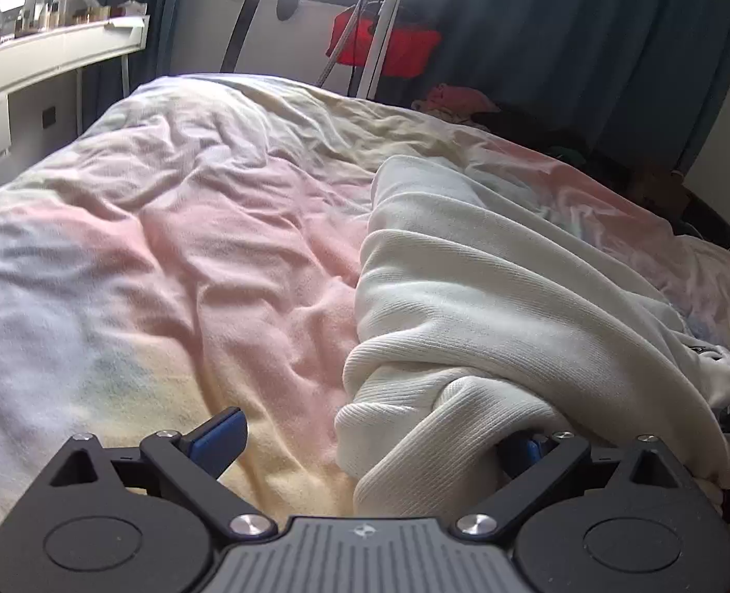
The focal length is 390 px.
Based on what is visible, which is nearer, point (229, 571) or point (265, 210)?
point (229, 571)

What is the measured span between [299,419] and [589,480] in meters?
0.14

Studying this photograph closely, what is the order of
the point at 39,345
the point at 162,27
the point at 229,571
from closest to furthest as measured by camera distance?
the point at 229,571 < the point at 39,345 < the point at 162,27

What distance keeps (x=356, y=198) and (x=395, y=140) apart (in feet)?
0.67

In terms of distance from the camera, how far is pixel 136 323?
0.637ft

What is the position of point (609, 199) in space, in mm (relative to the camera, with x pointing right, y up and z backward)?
(473, 194, -627)

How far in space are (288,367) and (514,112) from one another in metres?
1.55

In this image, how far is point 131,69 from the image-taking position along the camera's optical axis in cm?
135.6

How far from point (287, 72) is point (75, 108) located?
111.2 cm

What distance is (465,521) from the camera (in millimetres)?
60

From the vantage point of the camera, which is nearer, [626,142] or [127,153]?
[127,153]

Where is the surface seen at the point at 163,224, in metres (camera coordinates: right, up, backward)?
(-0.149, 0.055, -0.257)

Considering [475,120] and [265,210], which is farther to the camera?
[475,120]

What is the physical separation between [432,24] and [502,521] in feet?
5.80

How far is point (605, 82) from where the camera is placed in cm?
135.6

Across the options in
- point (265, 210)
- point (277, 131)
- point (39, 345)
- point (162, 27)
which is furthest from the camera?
point (162, 27)

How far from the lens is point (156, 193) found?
0.29 meters

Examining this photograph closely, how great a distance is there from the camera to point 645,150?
1528 millimetres

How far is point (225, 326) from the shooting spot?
21.0cm

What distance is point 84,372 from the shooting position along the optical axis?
15.8 cm

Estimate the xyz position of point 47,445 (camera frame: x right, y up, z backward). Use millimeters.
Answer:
(-141, -63, -118)

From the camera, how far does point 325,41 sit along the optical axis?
1453mm

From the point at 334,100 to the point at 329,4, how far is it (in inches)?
48.21
